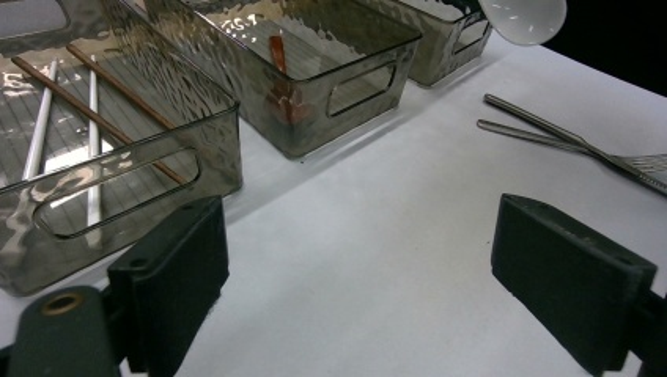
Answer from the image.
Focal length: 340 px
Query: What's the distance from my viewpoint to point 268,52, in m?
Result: Roughly 0.404 m from the viewpoint.
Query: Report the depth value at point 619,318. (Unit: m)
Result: 0.062 m from the camera.
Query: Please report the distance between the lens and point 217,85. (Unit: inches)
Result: It's roughly 8.8 in from the lens.
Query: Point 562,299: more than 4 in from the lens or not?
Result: No.
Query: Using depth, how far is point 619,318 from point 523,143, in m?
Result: approx 0.327 m
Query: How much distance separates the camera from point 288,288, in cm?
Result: 21.6 cm from the camera.
